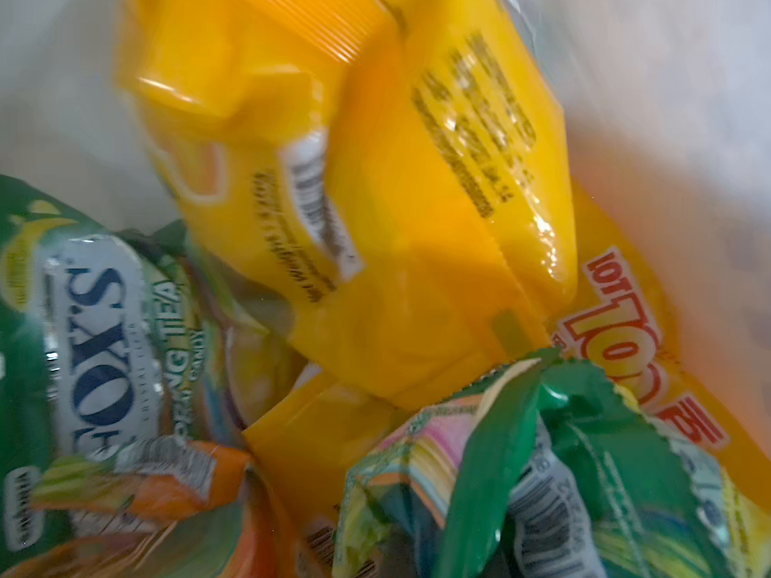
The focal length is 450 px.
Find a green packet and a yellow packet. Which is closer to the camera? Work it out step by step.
Green packet: at (76, 334), depth: about 16.4 cm
Yellow packet: at (383, 216), depth: about 10.2 cm
Comparison: 10.2 < 16.4
Closer: yellow packet
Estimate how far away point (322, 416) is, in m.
0.157
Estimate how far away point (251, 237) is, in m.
0.117
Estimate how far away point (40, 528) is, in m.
0.144
